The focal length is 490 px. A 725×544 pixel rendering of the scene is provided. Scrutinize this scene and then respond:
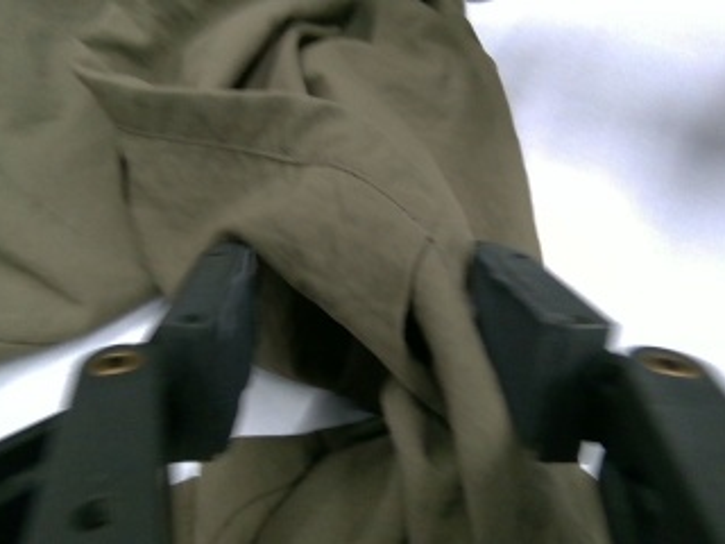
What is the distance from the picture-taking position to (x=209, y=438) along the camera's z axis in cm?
7.4

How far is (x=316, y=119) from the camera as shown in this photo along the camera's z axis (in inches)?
3.94

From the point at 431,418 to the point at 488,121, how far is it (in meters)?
0.103

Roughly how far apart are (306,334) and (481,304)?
41 mm

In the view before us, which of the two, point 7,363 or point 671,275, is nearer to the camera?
point 7,363

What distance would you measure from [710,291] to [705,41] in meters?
0.190

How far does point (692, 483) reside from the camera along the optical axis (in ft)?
0.175

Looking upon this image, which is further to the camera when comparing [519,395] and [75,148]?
[75,148]

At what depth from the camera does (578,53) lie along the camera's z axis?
265 millimetres

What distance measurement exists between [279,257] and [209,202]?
0.091 ft

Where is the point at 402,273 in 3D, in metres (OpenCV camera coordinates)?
(0.007, 0.000, 0.093)

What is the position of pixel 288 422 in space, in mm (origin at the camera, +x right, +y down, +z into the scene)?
(-18, 37, 119)

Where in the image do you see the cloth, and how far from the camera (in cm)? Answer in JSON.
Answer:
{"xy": [345, 227], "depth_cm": 9.4}

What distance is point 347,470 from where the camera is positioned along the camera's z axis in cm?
10.1

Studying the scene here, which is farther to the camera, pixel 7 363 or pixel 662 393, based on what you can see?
pixel 7 363

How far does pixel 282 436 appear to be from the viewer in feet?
0.352

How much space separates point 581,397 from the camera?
7.6 cm

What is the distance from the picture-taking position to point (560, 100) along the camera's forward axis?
0.237 meters
